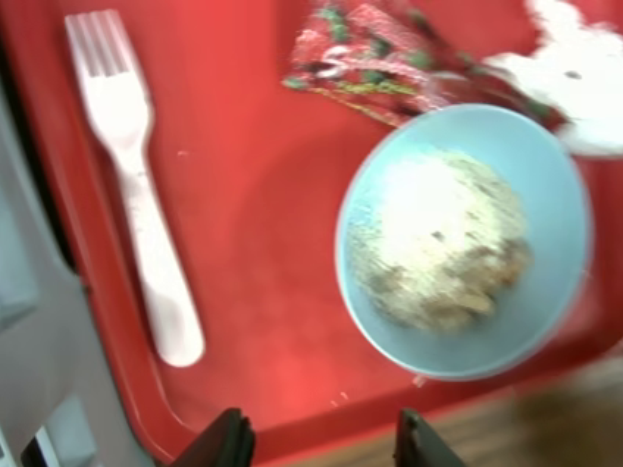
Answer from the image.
Query: I need to line up with the pale blue bowl at pixel x=485, y=131. How far sideways?
[1] 2.9 inches right
[2] 2.9 inches left
Result: 1
Query: how far to the white plastic utensil at pixel x=115, y=97 from the fingertips
[1] 7.0 inches
[2] 11.3 inches
Result: 1
Query: Distance from the jaw tips to the pale blue bowl at pixel x=485, y=131 along the approach axis?
[1] 0.8 inches
[2] 5.9 inches
[3] 1.6 inches
[4] 3.1 inches
Result: 2
